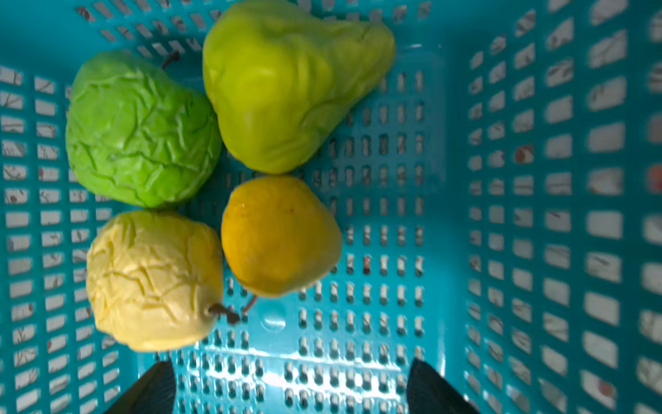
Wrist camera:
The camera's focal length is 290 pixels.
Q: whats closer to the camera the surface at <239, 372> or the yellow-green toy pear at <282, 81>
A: Pretty sure it's the yellow-green toy pear at <282, 81>.
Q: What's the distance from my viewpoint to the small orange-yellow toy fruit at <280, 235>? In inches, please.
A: 4.6 inches or so.
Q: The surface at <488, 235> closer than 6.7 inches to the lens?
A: Yes.
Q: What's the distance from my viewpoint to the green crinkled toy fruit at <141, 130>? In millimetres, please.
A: It's about 108 millimetres away.
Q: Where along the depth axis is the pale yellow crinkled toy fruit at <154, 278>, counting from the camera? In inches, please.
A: About 4.4 inches from the camera.
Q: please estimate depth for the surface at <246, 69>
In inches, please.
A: Looks like 3.9 inches.
